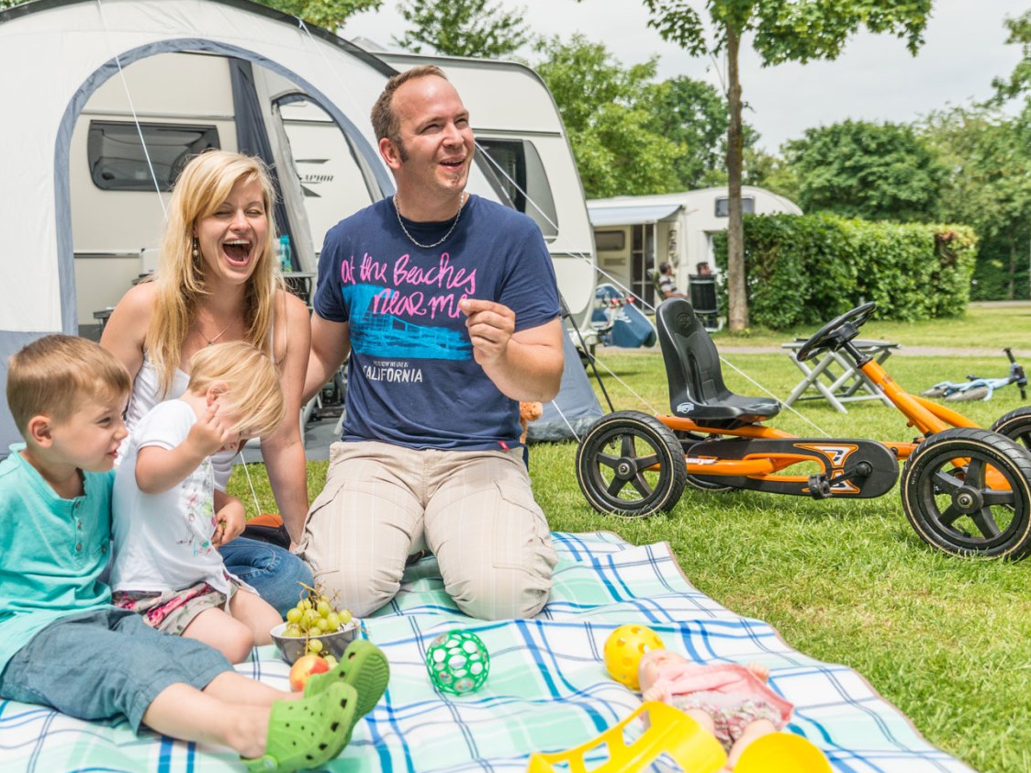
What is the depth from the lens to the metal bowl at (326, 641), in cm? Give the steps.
Edges: (272, 640), (360, 636)
Physical span across the line of sight ~ 20.9 cm
Span in the image = sqrt((360 - 272)**2 + (640 - 636)**2) = 88 px
Focal length ~ 1040 px
Distance from the camera = focal length * physical span / span in the image = 1040 * 20.9 / 88 = 247.0 cm
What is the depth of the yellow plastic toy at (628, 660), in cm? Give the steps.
Edges: (647, 626), (616, 681)
Physical span across the line of sight ~ 14.5 cm
Span in the image = sqrt((647 - 616)**2 + (681 - 626)**2) = 63 px
Distance from the camera = focal length * physical span / span in the image = 1040 * 14.5 / 63 = 239.4 cm
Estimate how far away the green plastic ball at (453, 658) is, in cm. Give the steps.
Edges: (457, 629), (457, 695)
Physical span across the line of sight ~ 14.9 cm
Span in the image = 695 - 629 = 66 px
Distance from the camera = focal length * physical span / span in the image = 1040 * 14.9 / 66 = 234.8 cm
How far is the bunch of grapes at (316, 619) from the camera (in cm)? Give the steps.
Edges: (333, 605), (286, 658)
Physical span across the line of sight ~ 17.0 cm
Span in the image = sqrt((333 - 286)**2 + (658 - 605)**2) = 71 px
Distance from the camera = focal length * physical span / span in the image = 1040 * 17.0 / 71 = 249.0 cm
